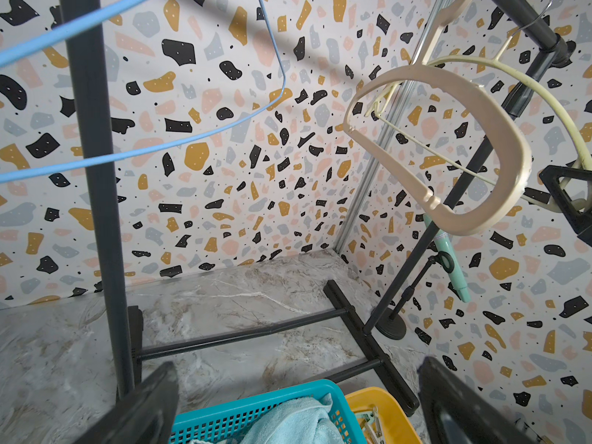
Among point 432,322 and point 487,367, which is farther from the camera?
point 432,322

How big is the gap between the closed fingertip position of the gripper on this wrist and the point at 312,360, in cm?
57.9

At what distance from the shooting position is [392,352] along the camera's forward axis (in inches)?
27.60

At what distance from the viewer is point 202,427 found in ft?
1.220

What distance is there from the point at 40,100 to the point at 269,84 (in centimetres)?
40.8

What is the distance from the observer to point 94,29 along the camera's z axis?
175mm

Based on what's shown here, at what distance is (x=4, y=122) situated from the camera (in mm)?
384

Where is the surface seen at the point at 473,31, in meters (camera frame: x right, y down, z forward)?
(0.489, -0.493, 0.703)

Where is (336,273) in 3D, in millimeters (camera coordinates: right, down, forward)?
(150, 184, 924)

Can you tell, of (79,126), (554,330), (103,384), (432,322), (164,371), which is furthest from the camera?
(432,322)

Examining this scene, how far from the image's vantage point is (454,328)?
30.33 inches

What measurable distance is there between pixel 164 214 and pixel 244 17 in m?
0.431

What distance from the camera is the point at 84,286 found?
580mm

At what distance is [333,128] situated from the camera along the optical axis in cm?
76.4

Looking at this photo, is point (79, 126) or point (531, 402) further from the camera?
point (531, 402)

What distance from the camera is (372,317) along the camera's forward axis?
0.662 meters

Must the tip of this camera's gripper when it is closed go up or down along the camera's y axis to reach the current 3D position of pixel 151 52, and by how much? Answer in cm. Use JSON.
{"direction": "up", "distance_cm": 33.0}

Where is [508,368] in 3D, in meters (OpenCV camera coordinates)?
(0.588, 0.378, 0.670)

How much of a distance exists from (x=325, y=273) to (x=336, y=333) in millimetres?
243

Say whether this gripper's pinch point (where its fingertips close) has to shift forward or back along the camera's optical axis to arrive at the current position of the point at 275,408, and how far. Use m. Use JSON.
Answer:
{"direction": "forward", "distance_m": 0.316}

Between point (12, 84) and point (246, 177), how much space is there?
424 mm

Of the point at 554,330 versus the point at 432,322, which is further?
the point at 432,322

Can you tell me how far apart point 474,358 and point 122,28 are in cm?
110.5

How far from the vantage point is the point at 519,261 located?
0.647 meters

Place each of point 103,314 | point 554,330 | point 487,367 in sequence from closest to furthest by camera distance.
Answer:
1. point 103,314
2. point 554,330
3. point 487,367

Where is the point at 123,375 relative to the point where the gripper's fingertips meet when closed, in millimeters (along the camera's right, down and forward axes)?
(-253, 157, 264)

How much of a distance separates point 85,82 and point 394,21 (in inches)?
30.61
